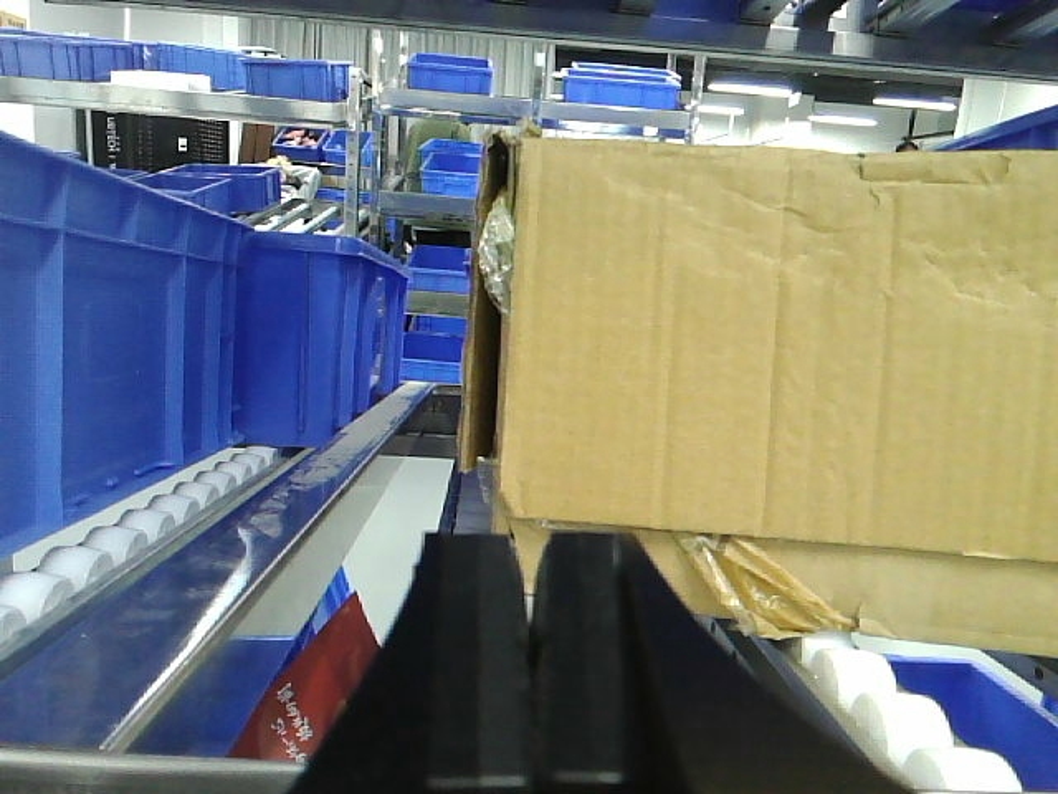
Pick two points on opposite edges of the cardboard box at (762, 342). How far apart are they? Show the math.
Real size ~ 18.9 cm
Opposite edges: (755, 633), (768, 147)
Size in pixels = sqrt((768 - 755)**2 + (633 - 147)**2) = 486 px
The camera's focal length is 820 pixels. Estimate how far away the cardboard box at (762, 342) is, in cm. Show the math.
Depth = focal length * real size / size in pixels = 820 * 18.9 / 486 = 31.9 cm
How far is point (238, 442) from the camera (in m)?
0.612
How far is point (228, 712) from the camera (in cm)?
26.4
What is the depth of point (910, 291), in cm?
31.6
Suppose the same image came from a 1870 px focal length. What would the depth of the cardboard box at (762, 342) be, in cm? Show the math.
Depth = focal length * real size / size in pixels = 1870 * 18.9 / 486 = 72.7 cm
